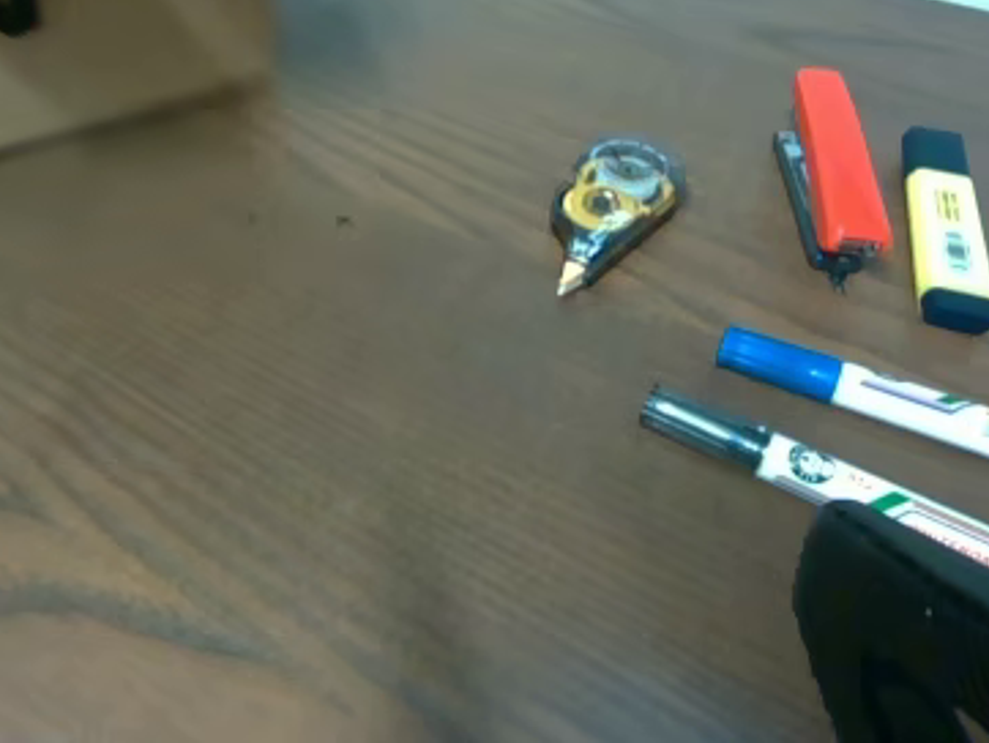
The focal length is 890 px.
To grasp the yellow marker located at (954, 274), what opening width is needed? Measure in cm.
2.8 cm
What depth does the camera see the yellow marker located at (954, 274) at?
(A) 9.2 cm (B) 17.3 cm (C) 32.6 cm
(C)
